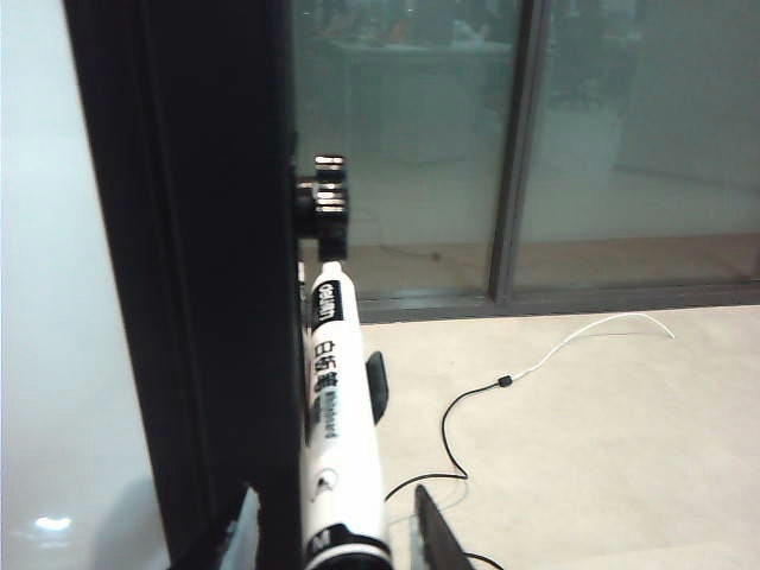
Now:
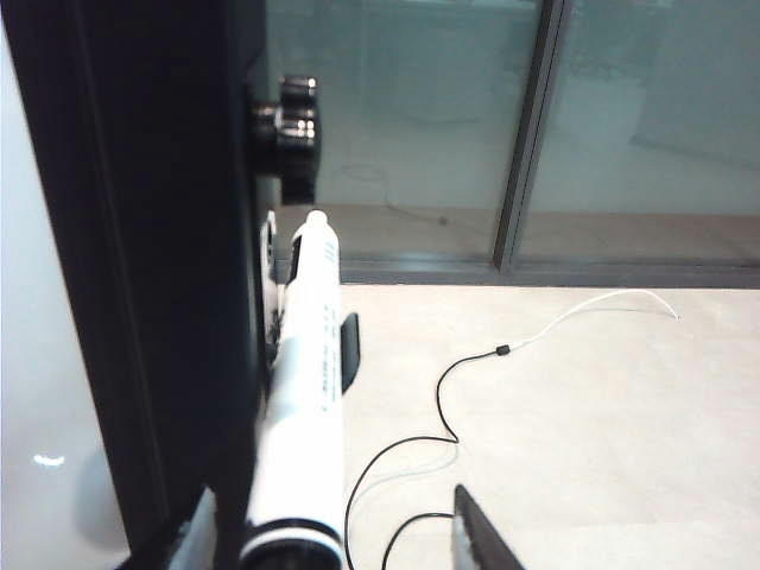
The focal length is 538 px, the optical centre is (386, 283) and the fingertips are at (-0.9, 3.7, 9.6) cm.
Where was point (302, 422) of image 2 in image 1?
[345, 451]
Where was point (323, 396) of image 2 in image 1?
[359, 428]
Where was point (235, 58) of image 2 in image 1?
[284, 145]
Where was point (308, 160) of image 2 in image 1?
[342, 224]
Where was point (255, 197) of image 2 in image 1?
[297, 257]
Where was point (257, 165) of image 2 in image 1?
[298, 230]
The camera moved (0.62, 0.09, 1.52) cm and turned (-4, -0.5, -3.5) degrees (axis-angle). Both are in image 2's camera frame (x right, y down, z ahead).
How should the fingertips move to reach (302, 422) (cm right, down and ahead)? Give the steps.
Same point in image 1: (345, 451)
Lens distortion: small
Corrected for the turn = (345, 451) rotated by (4, 0.5, 3.5) degrees = (342, 408)
Shift in x = 342 − 302 = 40 px
Pixels from centre = 342 − 386 = -44 px
Depth = (focal length × move right − pixels from centre × move ahead) ÷ shift = (538 × 0.62 − (-44) × 1.52) ÷ 40 = (333.56 − (-66.88)) ÷ 40 = 400.44 ÷ 40 = 10.0 cm
Right of the camera = (x − centre x) × depth ÷ focal length = (302 − 386) × 10.0 ÷ 538 = -1.6 cm
Down from the camera = (y − centre y) × depth ÷ focal length = (422 − 283) × 10.0 ÷ 538 = 2.6 cm
Offset = (right, down, depth) − fingertips = (-1.6, 2.6, 10.0) − (-0.9, 3.7, 9.6) = (-0.7, -1.1, 0.4) cm
Between the fingers? maybe
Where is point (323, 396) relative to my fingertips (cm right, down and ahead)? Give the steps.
Same point in image 1: (359, 428)
Lens distortion: small
Corrected for the turn = (359, 428) rotated by (4, 0.5, 3.5) degrees = (357, 387)
Shift in x = 357 − 323 = 34 px
Pixels from centre = 357 − 386 = -29 px
Depth = (focal length × move right − pixels from centre × move ahead) ÷ shift = (538 × 0.62 − (-29) × 1.52) ÷ 34 = (333.56 − (-44.08)) ÷ 34 = 377.64 ÷ 34 = 11.1 cm
Right of the camera = (x − centre x) × depth ÷ focal length = (323 − 386) × 11.1 ÷ 538 = -1.3 cm
Down from the camera = (y − centre y) × depth ÷ focal length = (396 − 283) × 11.1 ÷ 538 = 2.3 cm
Offset = (right, down, depth) − fingertips = (-1.3, 2.3, 11.1) − (-0.9, 3.7, 9.6) = (-0.4, -1.4, 1.5) cm
Between the fingers? no
